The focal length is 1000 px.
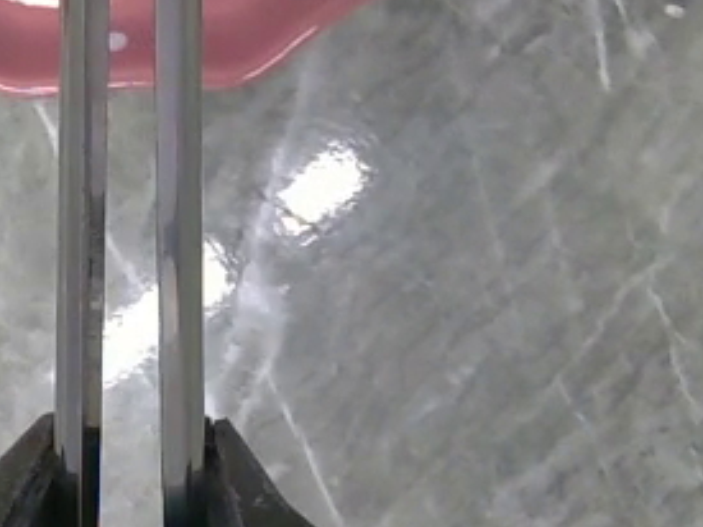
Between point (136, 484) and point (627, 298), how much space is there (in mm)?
145

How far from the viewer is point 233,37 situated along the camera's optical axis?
22.3 centimetres

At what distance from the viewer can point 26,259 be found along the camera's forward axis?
0.252 m

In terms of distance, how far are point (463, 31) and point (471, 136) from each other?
0.085 feet

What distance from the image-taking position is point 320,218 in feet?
0.854

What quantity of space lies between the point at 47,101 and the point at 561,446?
17.2 cm

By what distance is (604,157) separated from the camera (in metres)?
0.266

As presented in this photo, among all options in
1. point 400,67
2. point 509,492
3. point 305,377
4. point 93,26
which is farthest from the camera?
point 509,492

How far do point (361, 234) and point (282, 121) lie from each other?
0.036 meters

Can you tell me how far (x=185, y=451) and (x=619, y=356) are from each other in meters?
0.197

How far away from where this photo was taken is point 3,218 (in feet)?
0.810

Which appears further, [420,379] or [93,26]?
[420,379]

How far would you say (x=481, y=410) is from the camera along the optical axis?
0.289m

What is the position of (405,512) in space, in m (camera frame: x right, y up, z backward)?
(0.015, -0.074, -0.299)

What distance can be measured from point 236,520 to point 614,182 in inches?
7.53

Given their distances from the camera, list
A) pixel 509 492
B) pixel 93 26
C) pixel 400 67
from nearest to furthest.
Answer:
1. pixel 93 26
2. pixel 400 67
3. pixel 509 492

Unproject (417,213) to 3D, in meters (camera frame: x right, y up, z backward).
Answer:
(0.016, 0.013, -0.264)

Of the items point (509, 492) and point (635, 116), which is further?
point (509, 492)

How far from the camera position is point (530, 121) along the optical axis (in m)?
0.259

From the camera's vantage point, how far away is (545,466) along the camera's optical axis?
0.299 metres

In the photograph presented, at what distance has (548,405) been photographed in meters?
0.291

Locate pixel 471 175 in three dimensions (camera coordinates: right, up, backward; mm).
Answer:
(29, 22, -262)

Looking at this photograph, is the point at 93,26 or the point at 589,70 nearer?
the point at 93,26
